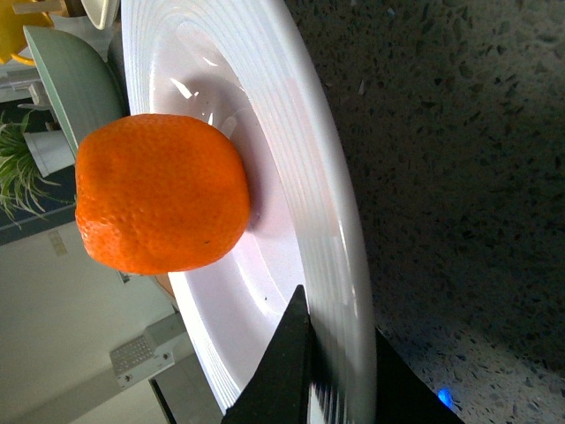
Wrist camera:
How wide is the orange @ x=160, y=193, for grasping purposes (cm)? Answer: My estimate is 6 centimeters.
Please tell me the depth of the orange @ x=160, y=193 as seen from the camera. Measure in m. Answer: It's about 0.12 meters away.
